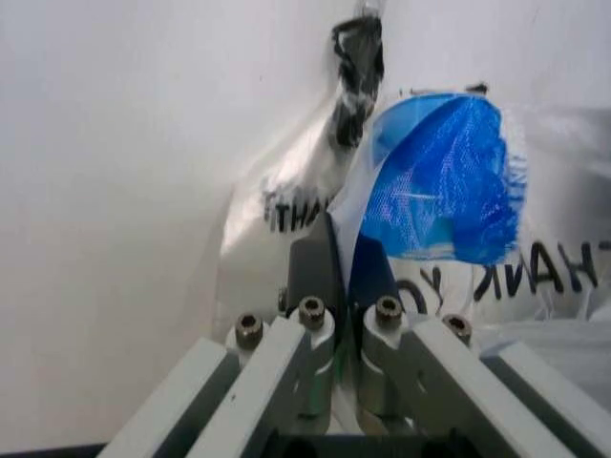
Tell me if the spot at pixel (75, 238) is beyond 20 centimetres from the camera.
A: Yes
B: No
A: Yes
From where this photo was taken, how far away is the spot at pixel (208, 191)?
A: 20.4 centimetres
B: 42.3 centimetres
B: 42.3 centimetres
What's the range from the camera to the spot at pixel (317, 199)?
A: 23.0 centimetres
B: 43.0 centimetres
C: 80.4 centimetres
B: 43.0 centimetres
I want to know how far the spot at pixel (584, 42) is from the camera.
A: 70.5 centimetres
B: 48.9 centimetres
B: 48.9 centimetres
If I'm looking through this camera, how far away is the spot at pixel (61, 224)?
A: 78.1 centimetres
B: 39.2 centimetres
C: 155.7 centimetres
B: 39.2 centimetres
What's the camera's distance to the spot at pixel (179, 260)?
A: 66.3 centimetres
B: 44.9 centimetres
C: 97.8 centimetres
B: 44.9 centimetres
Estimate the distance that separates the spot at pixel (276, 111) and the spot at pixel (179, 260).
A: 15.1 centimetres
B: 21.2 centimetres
B: 21.2 centimetres
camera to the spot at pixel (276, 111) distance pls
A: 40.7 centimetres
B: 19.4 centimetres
A: 40.7 centimetres
